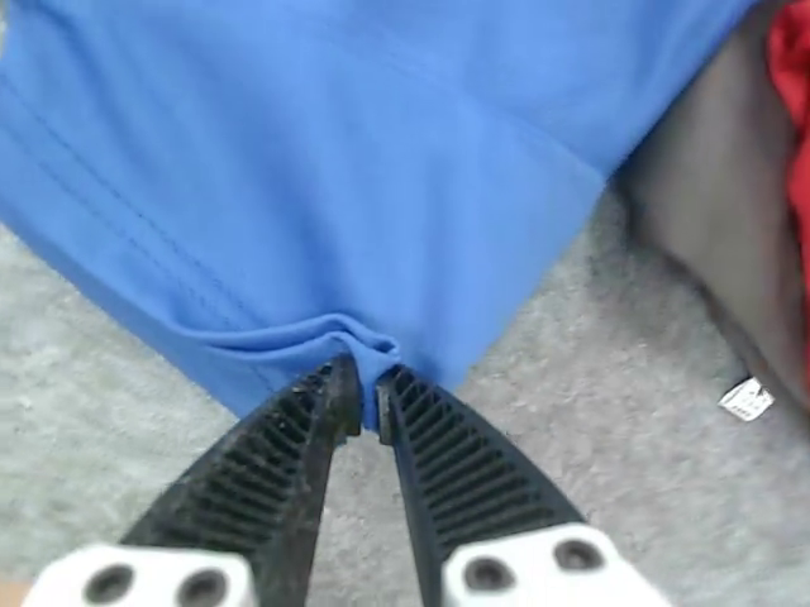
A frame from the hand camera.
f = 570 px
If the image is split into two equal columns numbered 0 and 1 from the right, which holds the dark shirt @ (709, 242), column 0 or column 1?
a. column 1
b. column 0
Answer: b
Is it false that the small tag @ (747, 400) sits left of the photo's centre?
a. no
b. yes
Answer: b
